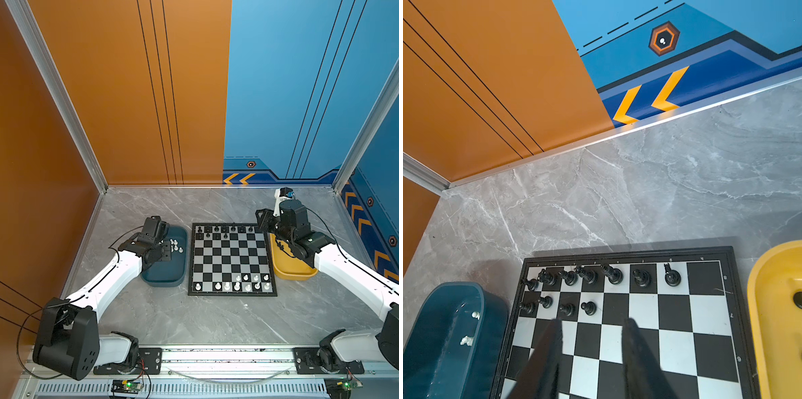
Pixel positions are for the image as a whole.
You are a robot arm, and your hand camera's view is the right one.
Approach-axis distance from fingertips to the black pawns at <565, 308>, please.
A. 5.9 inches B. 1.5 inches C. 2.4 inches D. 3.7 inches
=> A.
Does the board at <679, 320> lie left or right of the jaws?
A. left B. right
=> B.
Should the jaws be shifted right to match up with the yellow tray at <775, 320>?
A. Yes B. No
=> A.
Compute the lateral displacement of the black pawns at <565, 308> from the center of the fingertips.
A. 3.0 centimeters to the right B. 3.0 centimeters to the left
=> B.
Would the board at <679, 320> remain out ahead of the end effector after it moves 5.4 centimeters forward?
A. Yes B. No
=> A.
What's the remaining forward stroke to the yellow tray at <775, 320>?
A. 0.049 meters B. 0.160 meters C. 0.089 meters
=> C.
